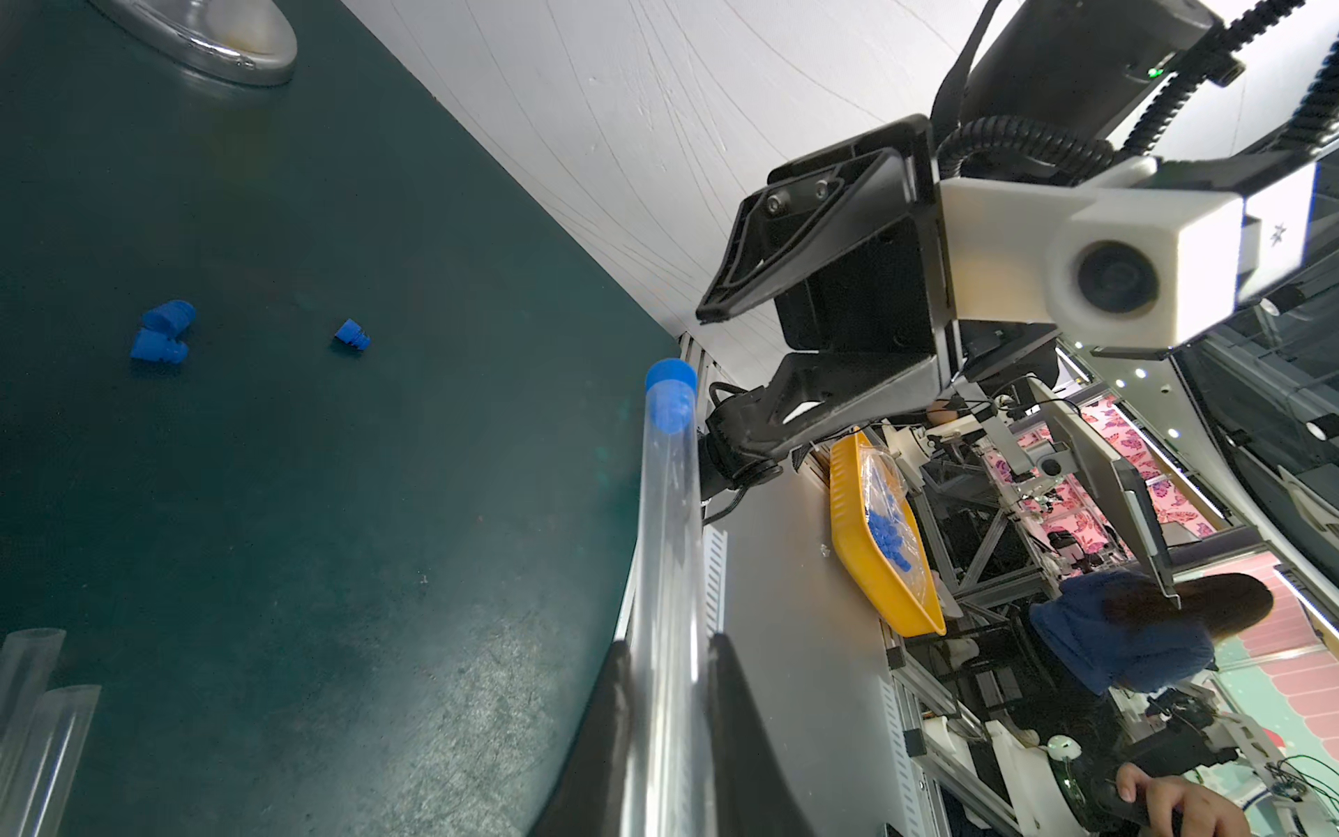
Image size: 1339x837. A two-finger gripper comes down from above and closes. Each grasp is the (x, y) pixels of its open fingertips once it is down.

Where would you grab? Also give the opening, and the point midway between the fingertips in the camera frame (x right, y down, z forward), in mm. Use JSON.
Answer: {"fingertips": [[109, 326], [213, 345]], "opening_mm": 43, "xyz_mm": [-293, -37, 276]}

